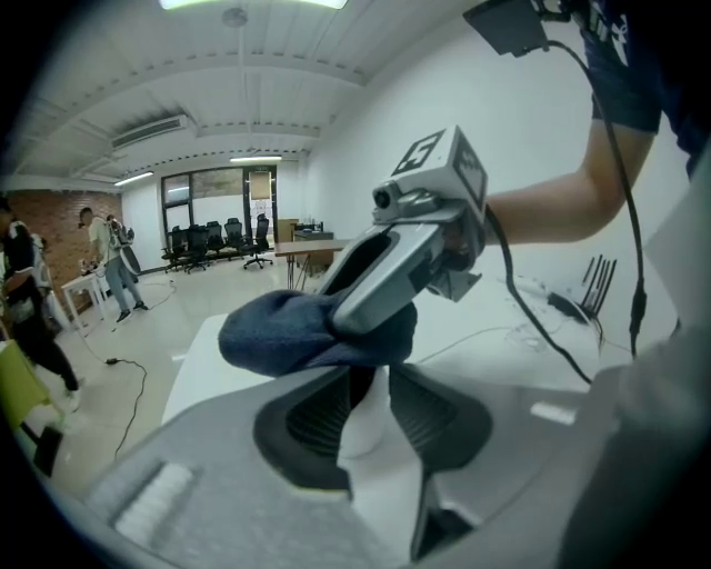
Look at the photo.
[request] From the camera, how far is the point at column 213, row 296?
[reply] 1.97 m
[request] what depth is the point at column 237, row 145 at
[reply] 2.73 m
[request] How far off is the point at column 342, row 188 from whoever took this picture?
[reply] 2.23 m
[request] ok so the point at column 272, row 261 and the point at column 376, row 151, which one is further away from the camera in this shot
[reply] the point at column 272, row 261
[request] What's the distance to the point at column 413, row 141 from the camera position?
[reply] 1.08 m
